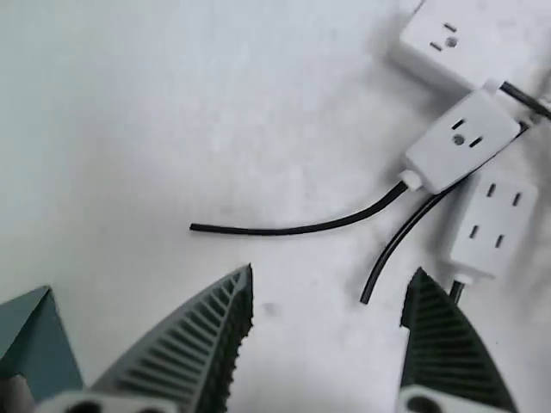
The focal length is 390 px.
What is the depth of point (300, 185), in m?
0.225
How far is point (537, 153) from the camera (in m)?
0.200
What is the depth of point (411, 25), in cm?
19.6
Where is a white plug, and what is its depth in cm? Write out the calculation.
Location: (477, 128)
Endpoints: (436, 121), (474, 169)
Size in pixels = sqrt((474 - 436)**2 + (169 - 121)**2) = 61 px
Real size ~ 2.9 cm
Distance = focal length * real size / size in pixels = 390 * 2.9 / 61 = 18.5 cm
